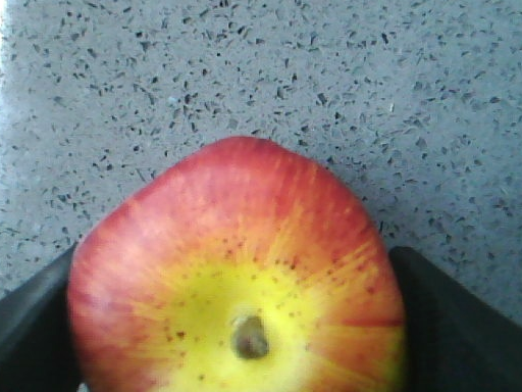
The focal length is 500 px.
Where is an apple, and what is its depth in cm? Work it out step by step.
Position in the image: (235, 293)
Endpoints: (70, 276), (394, 276)
Apparent size = 394 - 70 = 324 px
Physical size: about 5.8 cm
Distance from the camera = focal length * physical size / apparent size = 500 * 5.8 / 324 = 9.0 cm
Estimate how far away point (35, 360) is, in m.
0.082
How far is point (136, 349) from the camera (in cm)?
8.7
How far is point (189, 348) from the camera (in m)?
0.086
